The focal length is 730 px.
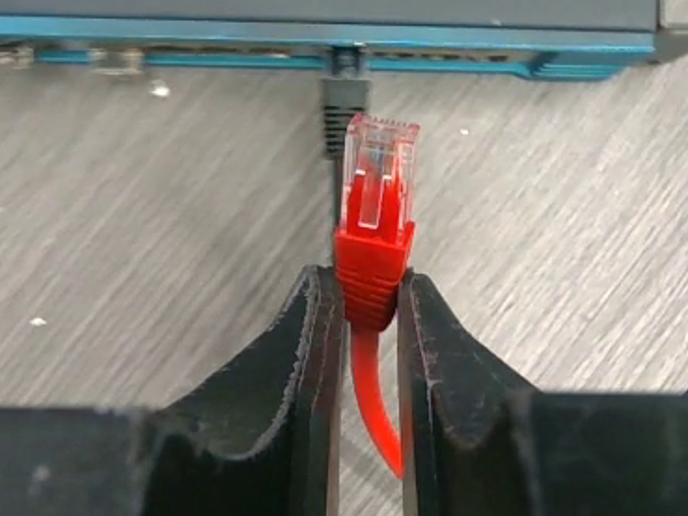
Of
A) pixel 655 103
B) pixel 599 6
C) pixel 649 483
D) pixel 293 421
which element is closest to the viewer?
pixel 649 483

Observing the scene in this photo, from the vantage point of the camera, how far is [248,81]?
229 mm

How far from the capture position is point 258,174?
23.0 centimetres

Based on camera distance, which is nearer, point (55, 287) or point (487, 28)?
point (487, 28)

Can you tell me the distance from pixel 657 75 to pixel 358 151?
0.465 ft

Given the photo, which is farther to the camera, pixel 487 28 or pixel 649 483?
pixel 487 28

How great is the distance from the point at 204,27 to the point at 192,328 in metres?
0.09

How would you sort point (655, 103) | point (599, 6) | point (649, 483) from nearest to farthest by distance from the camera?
point (649, 483) < point (599, 6) < point (655, 103)

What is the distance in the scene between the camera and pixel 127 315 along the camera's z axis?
23.1 centimetres

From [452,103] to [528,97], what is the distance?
2.5 cm

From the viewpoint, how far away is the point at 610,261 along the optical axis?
0.23m

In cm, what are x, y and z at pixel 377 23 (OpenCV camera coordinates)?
(0.9, -6.1, 18.7)

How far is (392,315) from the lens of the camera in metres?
0.14

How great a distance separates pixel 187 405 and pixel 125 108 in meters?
0.17

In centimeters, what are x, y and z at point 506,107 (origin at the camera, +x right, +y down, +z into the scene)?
(5.2, -4.8, 22.9)

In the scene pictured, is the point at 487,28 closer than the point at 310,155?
Yes

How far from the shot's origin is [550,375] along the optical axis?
0.758ft

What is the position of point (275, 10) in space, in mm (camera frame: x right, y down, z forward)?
(-18, -64, 187)

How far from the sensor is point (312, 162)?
23.0 centimetres

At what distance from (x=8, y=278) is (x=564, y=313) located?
0.17 meters

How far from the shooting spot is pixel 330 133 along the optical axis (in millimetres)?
199

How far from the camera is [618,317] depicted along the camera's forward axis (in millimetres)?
231

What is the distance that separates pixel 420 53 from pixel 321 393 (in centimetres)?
14.5
